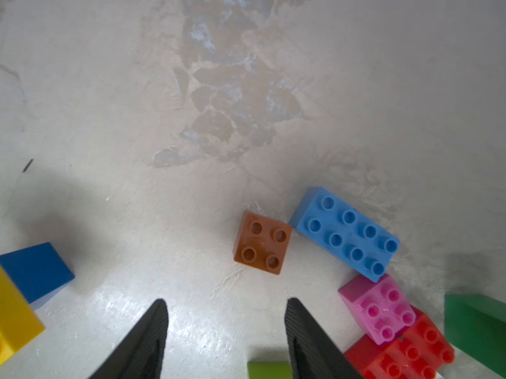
Q1. Up or down from the gripper's aim in the wrist cam: how far to the light blue brick near (325, 218) (centimetres)?
A1. Up: 0.7 centimetres

Q2. In the wrist camera image, does the gripper need to move up or down to point straight at the green brick near (481, 323)?
A2. Down

Q3. Looking at the image, is the green brick near (481, 323) situated on the gripper's left or right?
A3. Right

Q4. How far off are the gripper fingertips from the pink brick near (376, 303) (centimetres)?
A4. Approx. 11.4 centimetres

